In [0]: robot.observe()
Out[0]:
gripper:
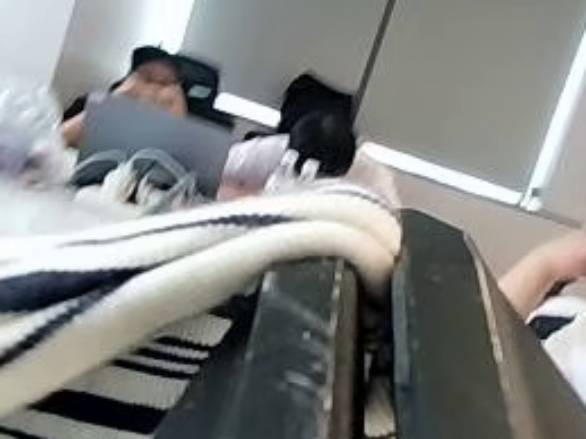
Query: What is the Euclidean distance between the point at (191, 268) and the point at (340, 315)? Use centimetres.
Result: The point at (340, 315) lies at a distance from the point at (191, 268) of about 1.9 cm.
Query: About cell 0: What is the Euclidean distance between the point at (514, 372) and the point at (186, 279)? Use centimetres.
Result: The Euclidean distance from the point at (514, 372) to the point at (186, 279) measures 3.6 cm.
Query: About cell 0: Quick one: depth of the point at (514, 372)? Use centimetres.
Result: Judging by eye, the point at (514, 372) is 6.2 cm from the camera.
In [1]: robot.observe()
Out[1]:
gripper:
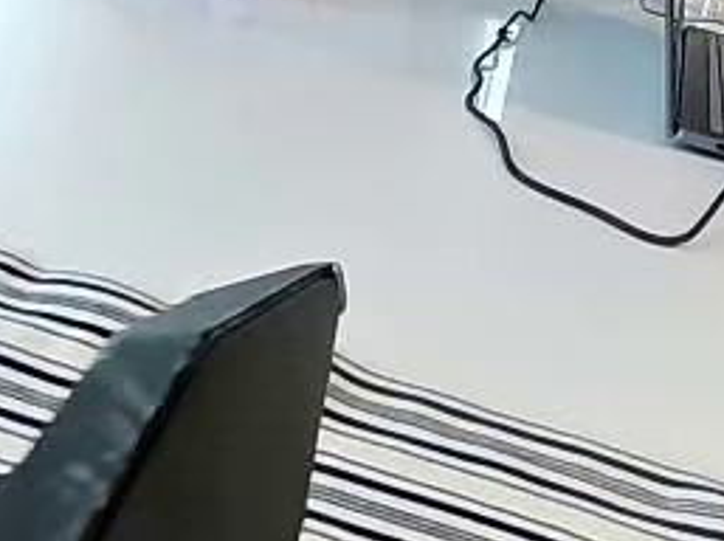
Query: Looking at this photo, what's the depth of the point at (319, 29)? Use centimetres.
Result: In camera coordinates, the point at (319, 29) has a depth of 58.9 cm.
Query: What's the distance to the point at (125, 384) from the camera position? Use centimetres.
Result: From where the picture was taken, the point at (125, 384) is about 7.4 cm away.
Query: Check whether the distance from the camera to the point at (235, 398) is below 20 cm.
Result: yep
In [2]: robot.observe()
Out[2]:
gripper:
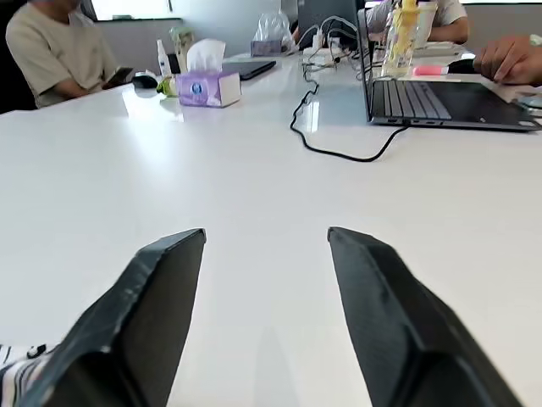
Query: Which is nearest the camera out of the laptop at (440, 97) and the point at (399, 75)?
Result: Looking at the laptop at (440, 97) and the point at (399, 75), what sits nearer the lens is the laptop at (440, 97).
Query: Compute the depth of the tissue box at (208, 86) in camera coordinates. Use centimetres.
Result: Judging by eye, the tissue box at (208, 86) is 57.7 cm from the camera.
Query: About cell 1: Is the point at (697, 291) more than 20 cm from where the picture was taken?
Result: yep
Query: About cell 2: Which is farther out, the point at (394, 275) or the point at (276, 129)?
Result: Of the point at (394, 275) and the point at (276, 129), the one with the larger depth is the point at (276, 129).
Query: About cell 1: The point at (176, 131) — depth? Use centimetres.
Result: The point at (176, 131) is at a depth of 42.3 cm.
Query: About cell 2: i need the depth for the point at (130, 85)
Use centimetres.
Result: Along the camera's viewing axis, the point at (130, 85) is 90.2 cm out.
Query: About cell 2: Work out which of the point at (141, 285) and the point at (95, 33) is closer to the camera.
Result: For the point at (141, 285) versus the point at (95, 33), closer to the camera is the point at (141, 285).
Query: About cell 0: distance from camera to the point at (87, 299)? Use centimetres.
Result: From where the picture was taken, the point at (87, 299) is about 7.9 cm away.
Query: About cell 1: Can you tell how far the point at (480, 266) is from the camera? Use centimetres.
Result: The scene depth at the point at (480, 266) is 35.6 cm.
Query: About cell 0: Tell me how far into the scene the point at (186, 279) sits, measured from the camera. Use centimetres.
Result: Seen from the camera, the point at (186, 279) lies at a depth of 7.8 cm.
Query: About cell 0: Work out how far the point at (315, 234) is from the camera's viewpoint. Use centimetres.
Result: The point at (315, 234) appears at a camera distance of 7.6 cm.
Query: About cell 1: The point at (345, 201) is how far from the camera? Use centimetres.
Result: Judging by eye, the point at (345, 201) is 38.9 cm from the camera.
